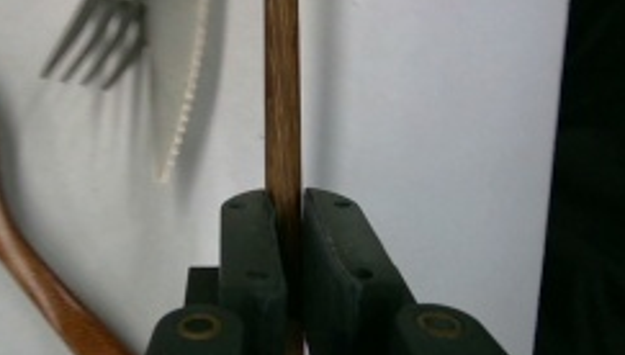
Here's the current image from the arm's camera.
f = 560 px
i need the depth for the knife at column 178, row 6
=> Looks like 15 centimeters.
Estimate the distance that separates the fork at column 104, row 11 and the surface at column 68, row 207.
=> Roughly 6 centimeters in a straight line.
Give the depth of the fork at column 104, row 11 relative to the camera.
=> Maybe 16 centimeters.
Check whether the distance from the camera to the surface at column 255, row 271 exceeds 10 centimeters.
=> No
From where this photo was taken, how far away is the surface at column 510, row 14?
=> 18 centimeters, roughly.
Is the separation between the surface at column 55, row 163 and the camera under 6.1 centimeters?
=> No
